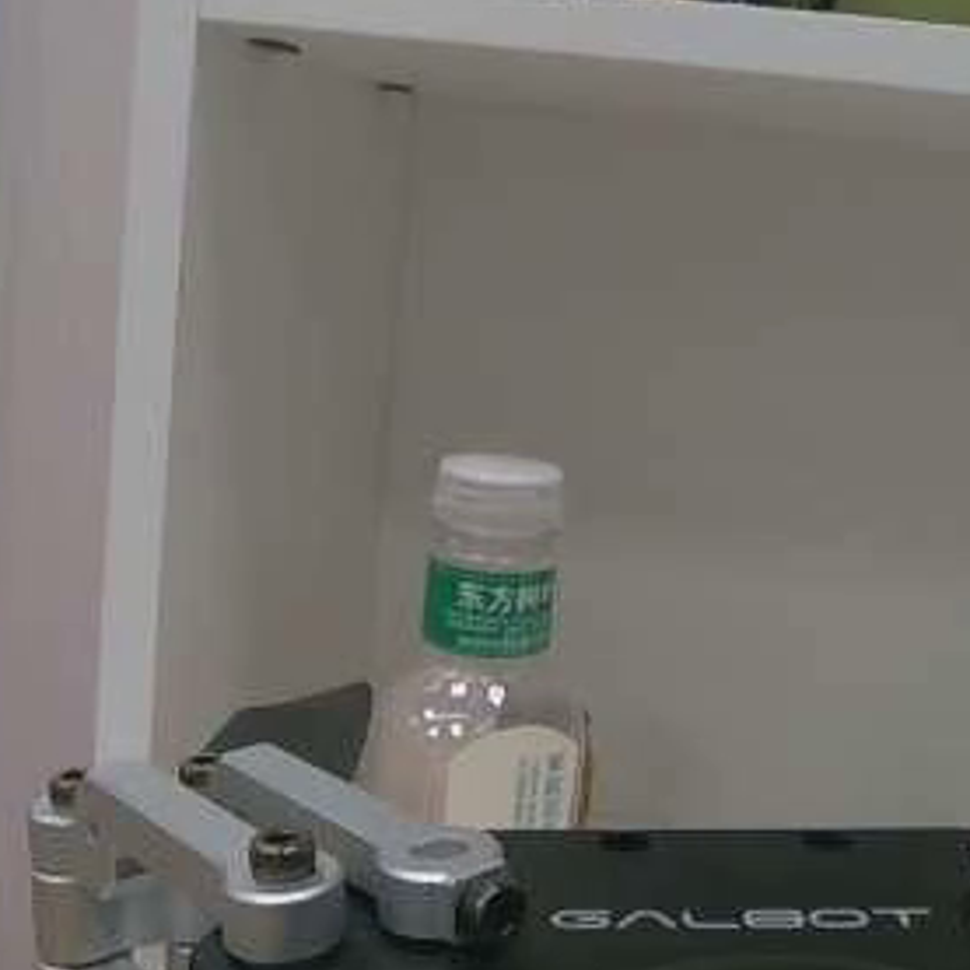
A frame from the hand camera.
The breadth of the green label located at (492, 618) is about 27 mm.
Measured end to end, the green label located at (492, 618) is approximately 40 mm.
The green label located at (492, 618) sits 421 mm from the camera.
